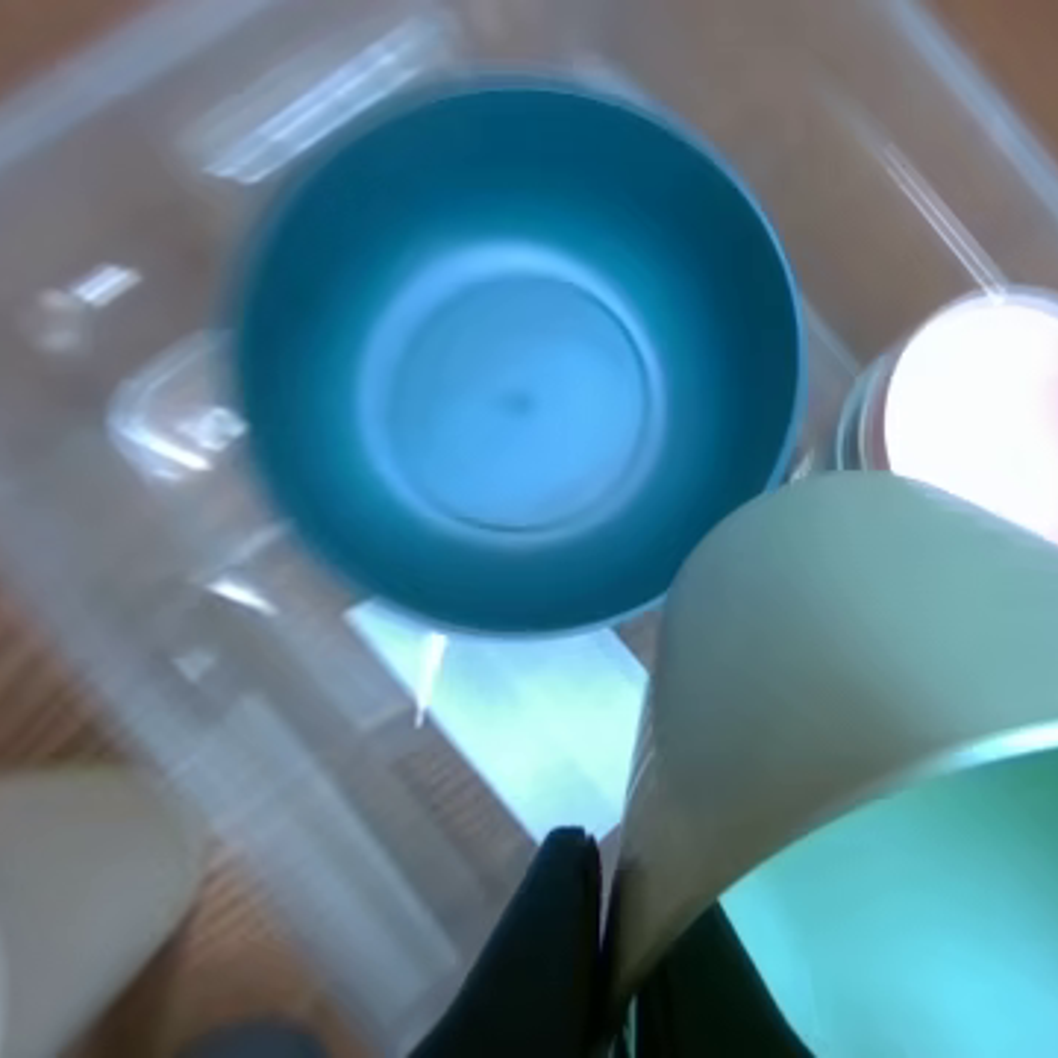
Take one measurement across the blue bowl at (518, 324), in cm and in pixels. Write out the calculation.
Real size ≈ 16.9 cm
Edges: (312, 547), (714, 155)
Size in pixels = sqrt((714 - 312)^2 + (547 - 155)^2) = 561 px
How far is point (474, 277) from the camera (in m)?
0.340
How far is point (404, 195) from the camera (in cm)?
30.6
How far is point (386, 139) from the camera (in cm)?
28.6
